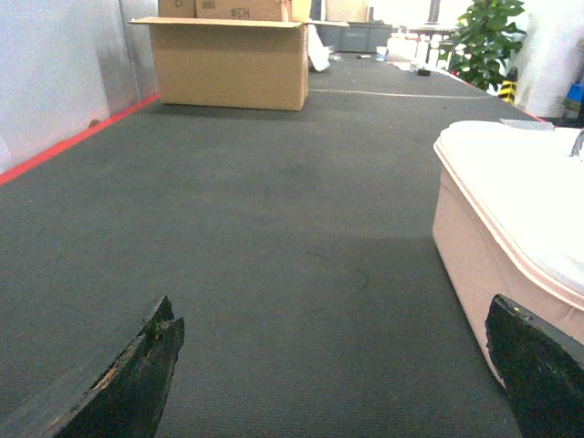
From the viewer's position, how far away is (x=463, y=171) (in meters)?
0.36

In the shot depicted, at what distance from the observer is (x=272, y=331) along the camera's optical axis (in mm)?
374

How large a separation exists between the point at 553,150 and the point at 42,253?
62.7 cm

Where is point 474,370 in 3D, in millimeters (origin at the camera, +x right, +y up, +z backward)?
(163, -134, -338)

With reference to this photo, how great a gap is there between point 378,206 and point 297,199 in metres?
0.14

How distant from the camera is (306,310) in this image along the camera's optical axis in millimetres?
401

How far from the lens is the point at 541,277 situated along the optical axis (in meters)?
0.23

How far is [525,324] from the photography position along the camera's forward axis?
8.6 centimetres

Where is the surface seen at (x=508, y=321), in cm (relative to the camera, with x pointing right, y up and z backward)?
(5.3, -2.4, -9.1)

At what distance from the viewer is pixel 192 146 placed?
856 mm

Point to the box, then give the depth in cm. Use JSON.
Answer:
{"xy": [474, 265], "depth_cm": 35.4}

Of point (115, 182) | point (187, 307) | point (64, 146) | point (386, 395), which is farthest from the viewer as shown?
point (64, 146)

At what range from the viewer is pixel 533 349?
0.08m

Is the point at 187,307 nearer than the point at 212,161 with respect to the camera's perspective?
Yes

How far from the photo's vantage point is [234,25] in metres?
0.97

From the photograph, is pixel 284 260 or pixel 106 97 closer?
pixel 284 260

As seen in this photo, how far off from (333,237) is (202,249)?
0.18 metres
